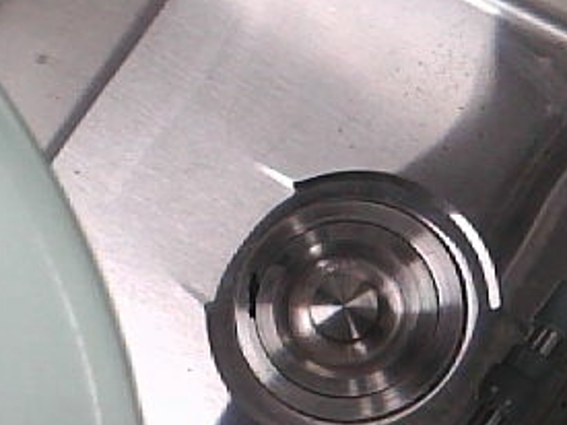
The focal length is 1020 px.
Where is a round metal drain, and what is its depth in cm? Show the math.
Position in the image: (345, 310)
Opposite edges: (258, 419), (434, 198)
Size in pixels = √((434 − 258)² + (419 − 198)²) = 283 px
Actual size ≈ 13.6 cm
Distance = focal length × actual size / size in pixels = 1020 × 13.6 / 283 = 49.0 cm
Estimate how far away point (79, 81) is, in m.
0.566
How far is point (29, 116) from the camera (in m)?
0.553
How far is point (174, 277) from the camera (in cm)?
52.5
